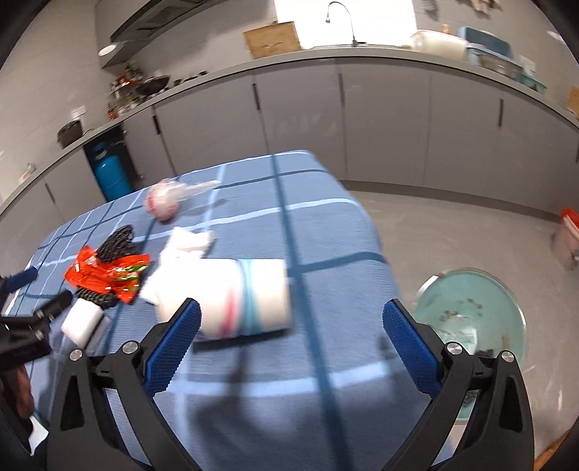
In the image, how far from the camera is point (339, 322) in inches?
6.19

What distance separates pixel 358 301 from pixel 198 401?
0.145 m

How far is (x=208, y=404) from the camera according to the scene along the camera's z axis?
0.116m

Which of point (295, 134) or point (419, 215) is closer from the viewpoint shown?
point (419, 215)

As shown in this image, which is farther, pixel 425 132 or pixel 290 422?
pixel 425 132

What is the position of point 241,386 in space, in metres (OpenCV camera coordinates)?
(-0.033, 0.103, 0.127)

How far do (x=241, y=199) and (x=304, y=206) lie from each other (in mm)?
97

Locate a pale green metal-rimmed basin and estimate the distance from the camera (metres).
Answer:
(473, 320), 0.285 metres

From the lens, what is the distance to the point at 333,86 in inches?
33.50

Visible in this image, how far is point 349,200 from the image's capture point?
0.284m

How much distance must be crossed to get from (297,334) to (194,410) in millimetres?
98

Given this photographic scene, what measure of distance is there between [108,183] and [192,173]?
5.333 feet

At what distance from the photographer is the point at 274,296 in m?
0.136

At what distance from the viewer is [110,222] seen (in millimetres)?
358

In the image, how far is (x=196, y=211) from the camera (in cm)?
31.5

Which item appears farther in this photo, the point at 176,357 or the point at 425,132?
the point at 425,132

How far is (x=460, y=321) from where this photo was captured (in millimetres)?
303

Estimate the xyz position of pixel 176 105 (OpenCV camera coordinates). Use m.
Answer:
(-0.711, -0.817, 1.119)
